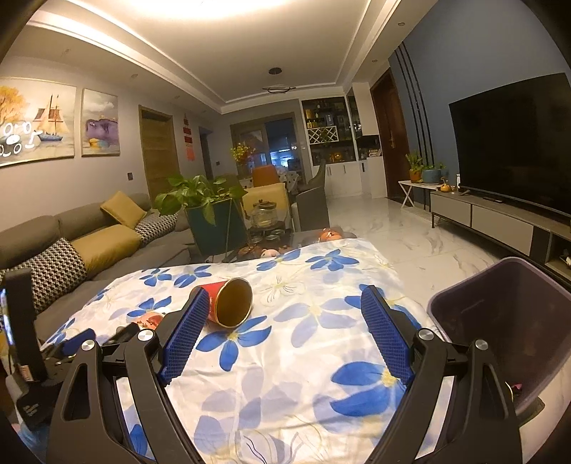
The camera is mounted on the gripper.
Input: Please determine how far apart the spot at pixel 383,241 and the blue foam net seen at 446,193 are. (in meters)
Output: The camera can't see the blue foam net from here.
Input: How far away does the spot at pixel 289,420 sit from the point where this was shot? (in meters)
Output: around 0.13 m
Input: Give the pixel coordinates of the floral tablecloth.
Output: 304,357
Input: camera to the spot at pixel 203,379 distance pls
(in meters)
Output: around 0.18 m
